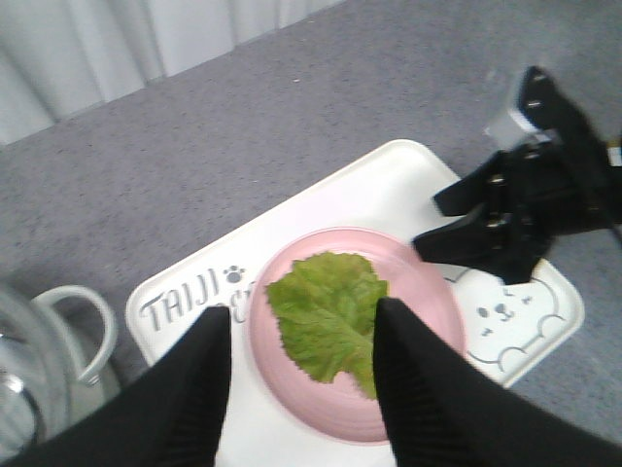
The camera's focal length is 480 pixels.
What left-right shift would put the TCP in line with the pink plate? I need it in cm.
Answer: The arm's lateral step to align the jaws with the pink plate is 3.4 cm to the right.
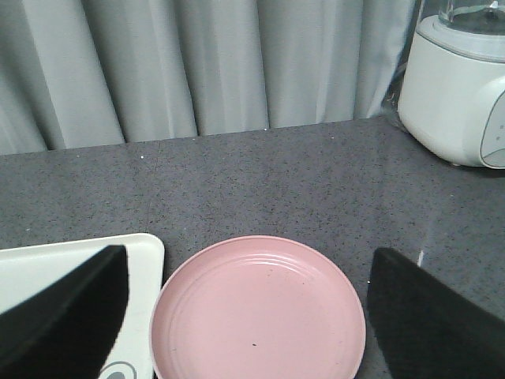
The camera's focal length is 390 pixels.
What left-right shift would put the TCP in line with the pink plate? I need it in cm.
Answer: The arm's lateral step to align the jaws with the pink plate is 0.8 cm to the right.
